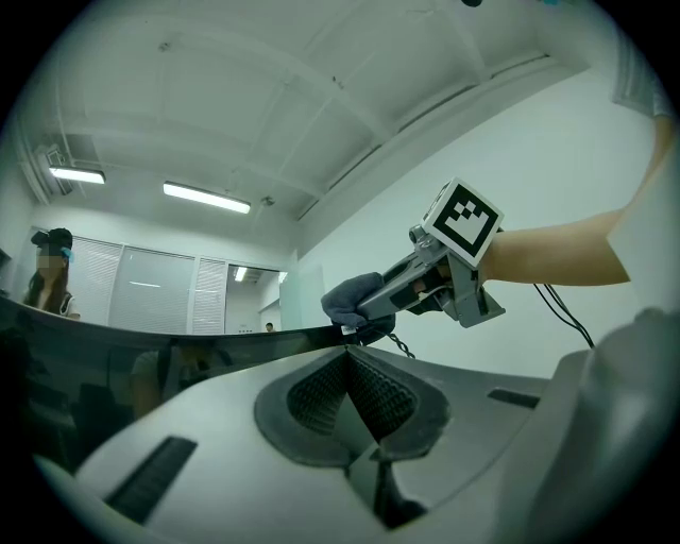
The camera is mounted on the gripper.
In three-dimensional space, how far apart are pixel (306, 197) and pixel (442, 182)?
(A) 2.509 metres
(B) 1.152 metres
A

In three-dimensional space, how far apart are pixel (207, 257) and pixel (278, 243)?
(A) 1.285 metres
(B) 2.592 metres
A

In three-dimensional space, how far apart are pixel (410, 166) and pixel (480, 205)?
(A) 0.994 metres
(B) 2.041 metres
B

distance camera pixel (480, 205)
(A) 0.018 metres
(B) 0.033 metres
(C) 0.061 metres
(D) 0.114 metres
D

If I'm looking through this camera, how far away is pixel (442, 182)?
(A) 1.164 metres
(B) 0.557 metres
A

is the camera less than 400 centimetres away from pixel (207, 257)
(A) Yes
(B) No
A

